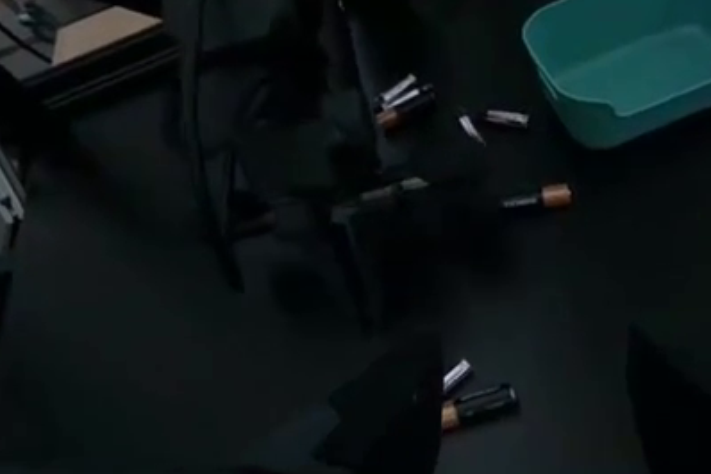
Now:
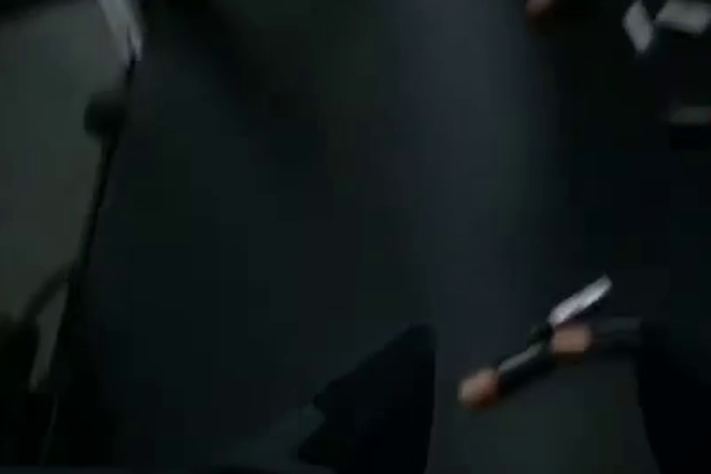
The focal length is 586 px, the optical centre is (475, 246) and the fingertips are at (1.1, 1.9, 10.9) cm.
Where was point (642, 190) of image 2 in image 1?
[489, 269]
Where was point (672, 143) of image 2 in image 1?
[509, 225]
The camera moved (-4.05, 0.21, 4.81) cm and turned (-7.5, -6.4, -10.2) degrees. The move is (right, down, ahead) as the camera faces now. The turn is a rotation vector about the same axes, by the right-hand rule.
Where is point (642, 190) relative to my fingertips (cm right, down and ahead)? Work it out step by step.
Match in image 1: (489, 269)
Lens distortion: small
With the camera's turn undone = (489, 269) rotated by (7.5, 6.4, 10.2) degrees = (557, 200)
Disparity in x = 557 - 642 = -85 px
Pixels from centre = 557 - 475 = 82 px
Depth = (focal length * move right - pixels from centre * move ahead) / disparity = (586 * (-4.05) - 82 * 4.81) / (-85) = (-2373.3 - 394.42) / (-85) = -2767.72 / (-85) = 32.6 cm
Right of the camera = (x - centre x) * depth / focal length = (642 - 475) * 32.6 / 586 = 9.3 cm
Down from the camera = (y - centre y) * depth / focal length = (190 - 246) * 32.6 / 586 = -3.1 cm
Offset = (right, down, depth) - fingertips = (9.3, -3.1, 32.6) - (1.1, 1.9, 10.9) = (8.2, -5.0, 21.7) cm
If I closed now, would that point be between the fingertips? no
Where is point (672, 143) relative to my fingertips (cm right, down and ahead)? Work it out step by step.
Match in image 1: (509, 225)
Lens distortion: small
With the camera's turn undone = (509, 225) rotated by (7.5, 6.4, 10.2) degrees = (586, 159)
Disparity in x = 586 - 672 = -86 px
Pixels from centre = 586 - 475 = 111 px
Depth = (focal length * move right - pixels from centre * move ahead) / disparity = (586 * (-4.05) - 111 * 4.81) / (-86) = (-2373.3 - 533.91) / (-86) = -2907.21 / (-86) = 33.8 cm
Right of the camera = (x - centre x) * depth / focal length = (672 - 475) * 33.8 / 586 = 11.4 cm
Down from the camera = (y - centre y) * depth / focal length = (143 - 246) * 33.8 / 586 = -5.9 cm
Offset = (right, down, depth) - fingertips = (11.4, -5.9, 33.8) - (1.1, 1.9, 10.9) = (10.3, -7.8, 22.9) cm
If I closed now, would that point be between the fingertips? no
